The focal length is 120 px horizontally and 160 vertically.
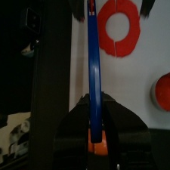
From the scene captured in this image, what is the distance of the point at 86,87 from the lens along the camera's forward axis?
29.7 centimetres

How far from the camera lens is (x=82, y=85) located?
300 millimetres

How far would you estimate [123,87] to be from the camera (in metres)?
0.27

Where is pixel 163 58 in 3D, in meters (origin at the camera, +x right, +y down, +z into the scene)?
(0.174, -0.044, 0.256)

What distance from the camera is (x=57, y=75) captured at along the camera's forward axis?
0.33 metres

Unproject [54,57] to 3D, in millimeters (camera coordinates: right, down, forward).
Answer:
(-87, -59, 335)

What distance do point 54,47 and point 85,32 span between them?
92 mm

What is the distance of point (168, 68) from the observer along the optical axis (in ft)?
0.82

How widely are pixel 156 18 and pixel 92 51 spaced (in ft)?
0.78

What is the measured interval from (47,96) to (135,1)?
0.956ft

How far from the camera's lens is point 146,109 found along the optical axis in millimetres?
251

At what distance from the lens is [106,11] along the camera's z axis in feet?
1.00

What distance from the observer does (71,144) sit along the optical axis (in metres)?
0.07

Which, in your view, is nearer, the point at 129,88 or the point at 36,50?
the point at 129,88

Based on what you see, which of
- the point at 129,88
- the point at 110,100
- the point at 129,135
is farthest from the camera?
the point at 129,88

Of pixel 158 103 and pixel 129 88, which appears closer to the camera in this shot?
pixel 158 103

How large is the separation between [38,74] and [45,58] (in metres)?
0.04
